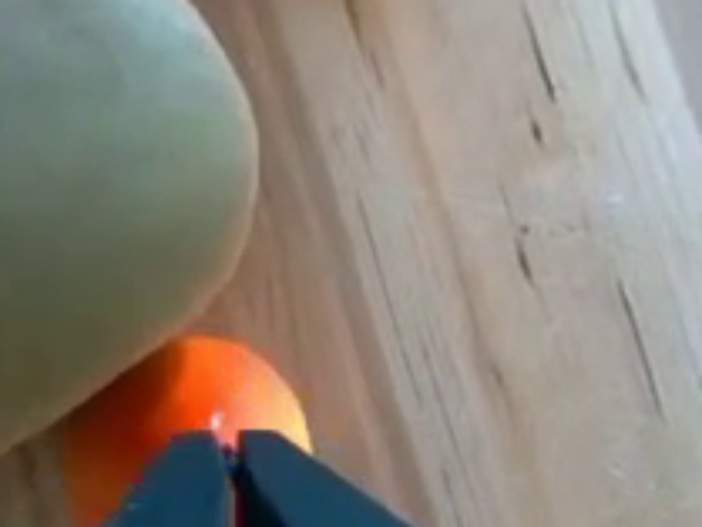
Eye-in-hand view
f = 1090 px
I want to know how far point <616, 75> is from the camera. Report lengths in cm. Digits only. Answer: 16.7
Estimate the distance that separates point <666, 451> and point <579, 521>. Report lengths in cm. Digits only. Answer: 1.6
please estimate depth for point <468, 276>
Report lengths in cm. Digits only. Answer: 15.7
